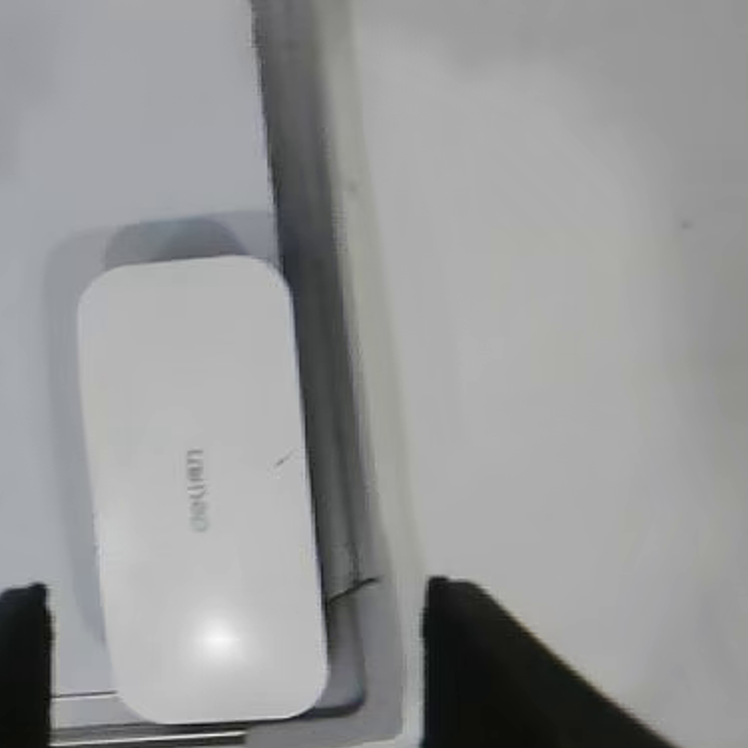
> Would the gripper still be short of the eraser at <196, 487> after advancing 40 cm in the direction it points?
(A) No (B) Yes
(A)
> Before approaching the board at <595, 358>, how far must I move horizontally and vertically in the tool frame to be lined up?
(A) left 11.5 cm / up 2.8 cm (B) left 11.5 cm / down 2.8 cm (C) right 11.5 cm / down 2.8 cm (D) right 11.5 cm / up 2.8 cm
(C)
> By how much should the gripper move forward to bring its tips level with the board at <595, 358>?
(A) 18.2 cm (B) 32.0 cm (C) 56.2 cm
(A)
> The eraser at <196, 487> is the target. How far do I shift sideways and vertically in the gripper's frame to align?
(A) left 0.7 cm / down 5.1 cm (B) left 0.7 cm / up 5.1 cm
(A)
